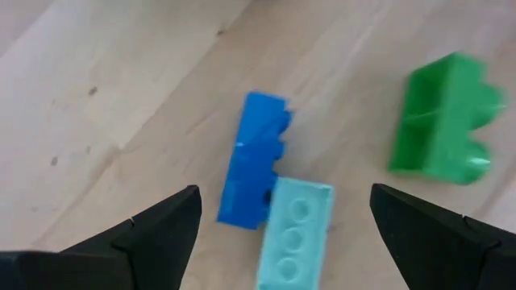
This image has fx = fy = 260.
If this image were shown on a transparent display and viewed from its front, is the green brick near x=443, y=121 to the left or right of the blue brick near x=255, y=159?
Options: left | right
right
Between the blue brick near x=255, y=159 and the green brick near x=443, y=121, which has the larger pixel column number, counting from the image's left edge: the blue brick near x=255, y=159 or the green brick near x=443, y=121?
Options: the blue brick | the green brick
the green brick
